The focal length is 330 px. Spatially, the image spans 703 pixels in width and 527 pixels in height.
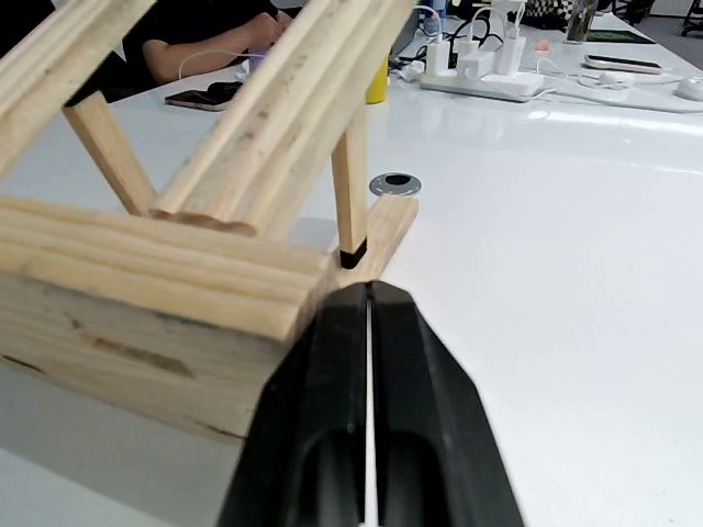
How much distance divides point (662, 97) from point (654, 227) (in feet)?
1.629

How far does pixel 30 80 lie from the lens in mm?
139

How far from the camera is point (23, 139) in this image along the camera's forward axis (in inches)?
5.47

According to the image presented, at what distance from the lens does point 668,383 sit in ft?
0.617

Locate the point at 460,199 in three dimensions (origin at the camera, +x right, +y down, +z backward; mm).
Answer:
(109, -83, -348)

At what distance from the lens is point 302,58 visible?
130 mm

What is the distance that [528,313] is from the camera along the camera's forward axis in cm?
23.1

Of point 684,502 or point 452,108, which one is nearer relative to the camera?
point 684,502

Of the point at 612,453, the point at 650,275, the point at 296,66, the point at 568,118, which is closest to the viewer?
the point at 296,66

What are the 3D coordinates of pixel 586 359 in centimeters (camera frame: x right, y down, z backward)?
(13.9, 4.9, -20.2)

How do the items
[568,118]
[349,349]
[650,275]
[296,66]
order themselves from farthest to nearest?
[568,118], [650,275], [296,66], [349,349]

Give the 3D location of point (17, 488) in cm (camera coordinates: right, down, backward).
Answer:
(-16.7, 10.3, -15.8)

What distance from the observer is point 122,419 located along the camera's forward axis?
0.603 ft

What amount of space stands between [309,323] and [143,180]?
0.202 meters

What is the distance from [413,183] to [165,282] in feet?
1.097

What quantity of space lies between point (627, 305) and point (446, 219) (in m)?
0.156

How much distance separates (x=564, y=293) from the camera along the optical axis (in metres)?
0.243

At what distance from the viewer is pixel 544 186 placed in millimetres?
362

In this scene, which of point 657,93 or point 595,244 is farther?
point 657,93

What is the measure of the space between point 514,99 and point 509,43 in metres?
0.102

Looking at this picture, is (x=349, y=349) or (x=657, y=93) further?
(x=657, y=93)

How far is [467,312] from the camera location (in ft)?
0.765

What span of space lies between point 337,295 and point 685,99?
33.45 inches
